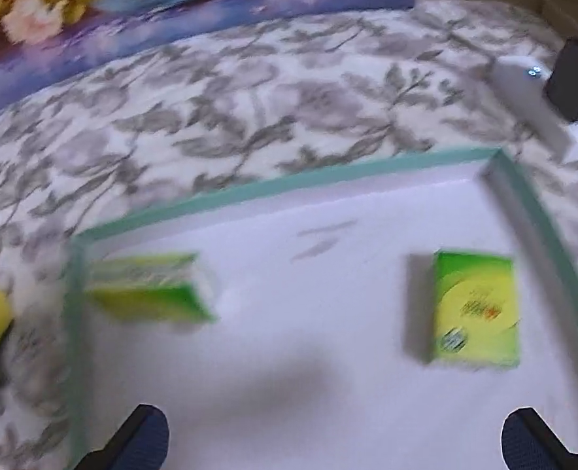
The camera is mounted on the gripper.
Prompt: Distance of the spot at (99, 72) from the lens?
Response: 411 mm

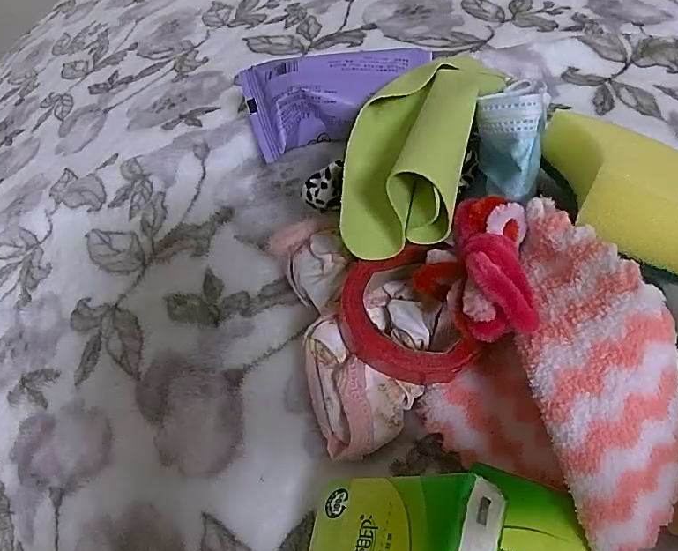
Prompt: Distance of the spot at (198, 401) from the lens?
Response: 226 mm

